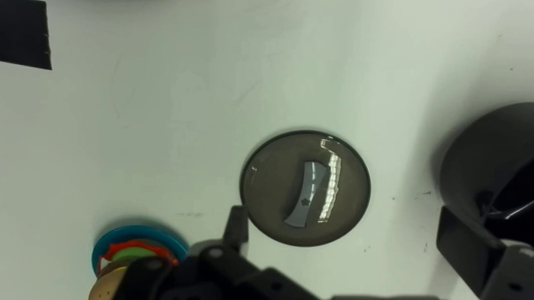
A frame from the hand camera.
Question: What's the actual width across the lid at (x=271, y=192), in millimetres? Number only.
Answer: 114

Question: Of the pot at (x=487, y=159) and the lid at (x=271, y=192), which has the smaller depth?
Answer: pot

